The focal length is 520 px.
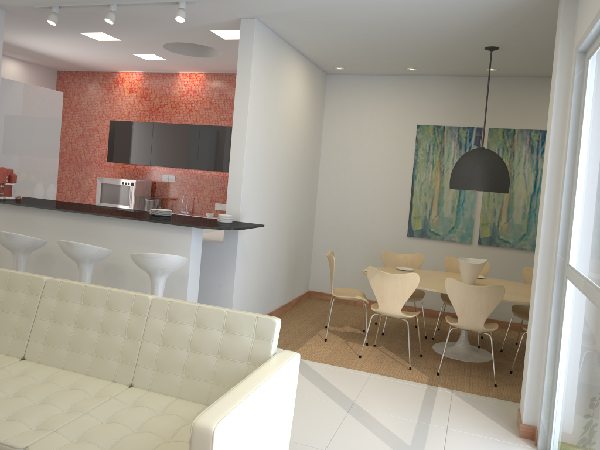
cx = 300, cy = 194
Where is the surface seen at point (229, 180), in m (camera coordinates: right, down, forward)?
(-0.69, -0.14, 5.10)

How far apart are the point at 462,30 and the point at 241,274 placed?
10.4ft

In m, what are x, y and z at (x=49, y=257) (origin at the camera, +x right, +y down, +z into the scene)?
(-2.43, 0.61, 5.04)

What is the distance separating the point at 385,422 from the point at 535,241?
12.3 feet

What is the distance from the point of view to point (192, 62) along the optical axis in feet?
24.1

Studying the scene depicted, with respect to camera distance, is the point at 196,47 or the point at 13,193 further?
the point at 196,47

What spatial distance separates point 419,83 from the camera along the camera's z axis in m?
6.93

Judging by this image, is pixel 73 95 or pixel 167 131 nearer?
pixel 167 131

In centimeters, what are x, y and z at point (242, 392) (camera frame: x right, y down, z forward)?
(-25, 85, 222)

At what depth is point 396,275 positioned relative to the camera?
483cm

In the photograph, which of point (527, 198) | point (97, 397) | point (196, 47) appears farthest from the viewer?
point (196, 47)

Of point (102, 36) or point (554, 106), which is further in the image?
point (102, 36)

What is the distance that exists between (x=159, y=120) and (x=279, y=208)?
3.28 m

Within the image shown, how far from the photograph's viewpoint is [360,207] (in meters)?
7.19

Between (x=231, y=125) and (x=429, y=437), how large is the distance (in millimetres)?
5448

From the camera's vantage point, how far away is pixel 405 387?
4.38 meters

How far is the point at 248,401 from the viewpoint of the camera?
2197mm

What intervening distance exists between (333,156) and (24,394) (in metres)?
5.24

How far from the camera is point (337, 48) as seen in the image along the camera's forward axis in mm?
5907

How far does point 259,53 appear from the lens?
5150mm

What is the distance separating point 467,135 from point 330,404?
13.6ft

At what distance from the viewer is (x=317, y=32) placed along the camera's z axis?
5345 millimetres

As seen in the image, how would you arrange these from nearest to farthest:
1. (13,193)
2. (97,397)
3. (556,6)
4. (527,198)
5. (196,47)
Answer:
(97,397)
(556,6)
(13,193)
(527,198)
(196,47)
